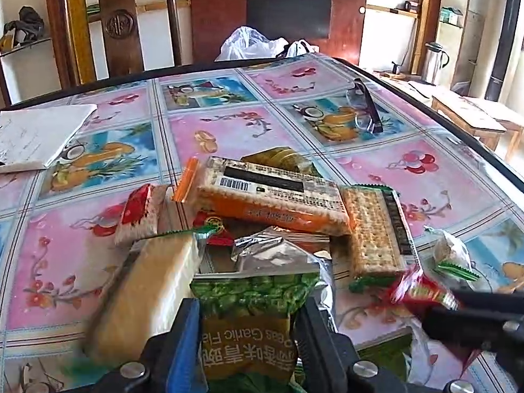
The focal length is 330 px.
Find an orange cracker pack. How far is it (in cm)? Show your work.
Pixel: (278, 197)
Edges: (182, 179), (346, 210)
Size in the image = √((346 − 182)² + (210 − 179)²) = 167 px
Real size ≈ 11.8 cm
Distance from the camera = focal length × real size ÷ size in the image = 330 × 11.8 ÷ 167 = 23.3 cm
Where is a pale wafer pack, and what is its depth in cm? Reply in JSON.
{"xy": [151, 295], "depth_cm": 17.4}
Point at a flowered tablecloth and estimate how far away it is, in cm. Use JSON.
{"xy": [437, 162], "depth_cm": 31.0}
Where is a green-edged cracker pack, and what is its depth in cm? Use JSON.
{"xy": [376, 231], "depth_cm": 21.6}
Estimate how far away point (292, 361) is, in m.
0.111
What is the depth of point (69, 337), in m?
0.170
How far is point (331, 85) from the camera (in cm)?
46.4
